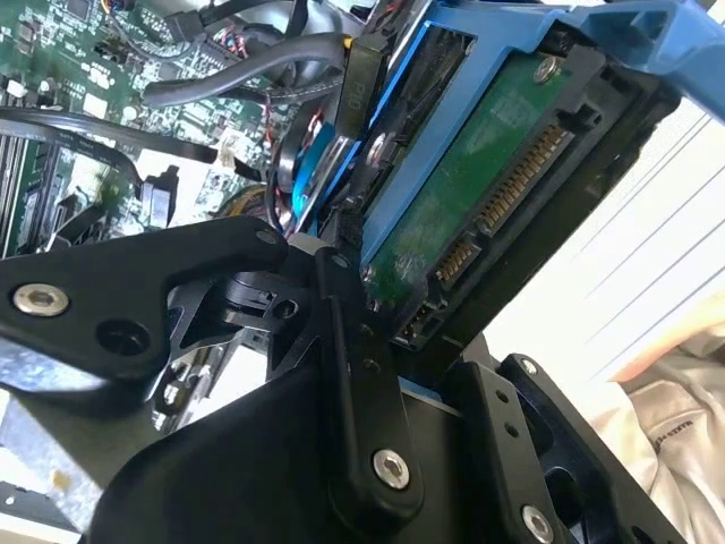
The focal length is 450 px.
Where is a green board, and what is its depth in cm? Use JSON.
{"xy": [514, 102], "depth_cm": 9.6}
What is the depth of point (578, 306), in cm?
40.5
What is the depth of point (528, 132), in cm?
8.8
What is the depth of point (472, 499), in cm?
7.4
